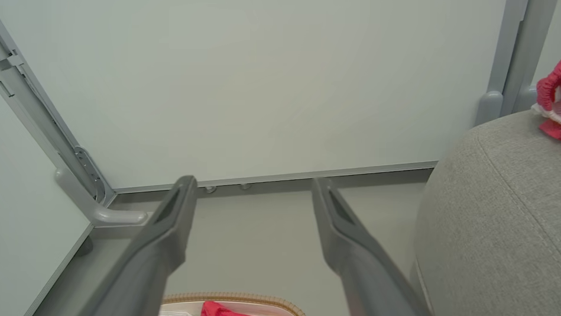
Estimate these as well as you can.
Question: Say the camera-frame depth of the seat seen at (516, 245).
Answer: Around 25.7cm

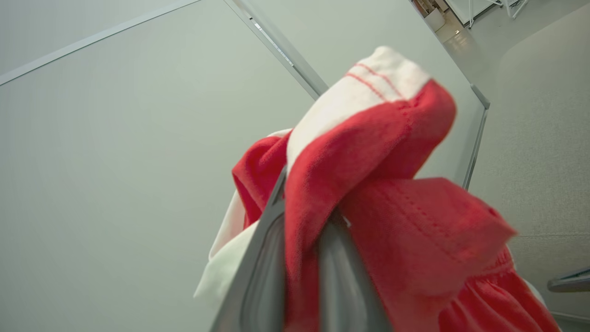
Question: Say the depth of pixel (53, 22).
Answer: Around 43.2cm

